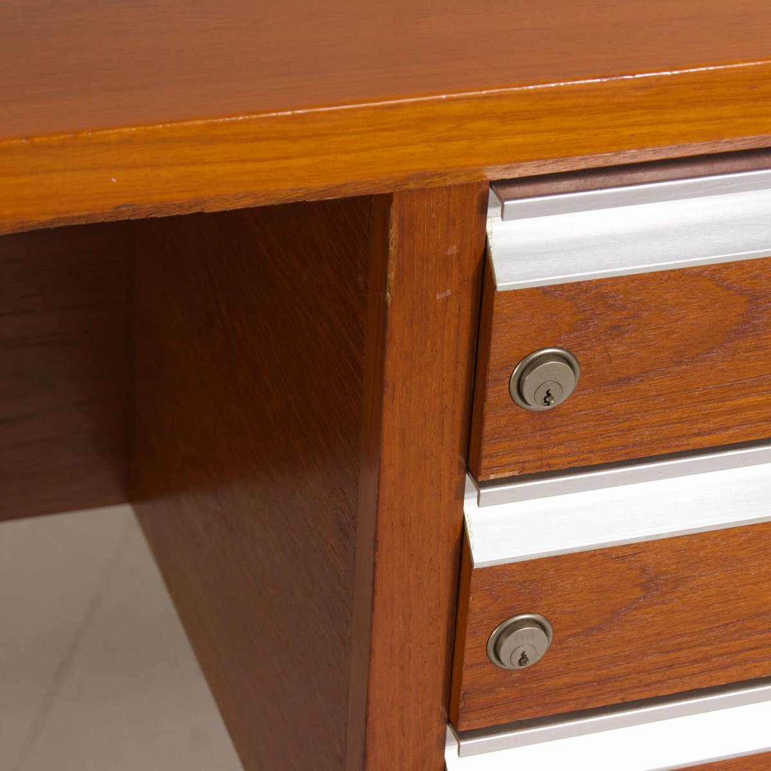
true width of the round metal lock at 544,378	1.1 inches
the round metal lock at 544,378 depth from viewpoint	26.9 inches
